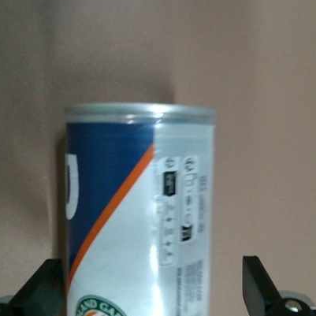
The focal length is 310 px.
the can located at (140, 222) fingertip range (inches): 1.9
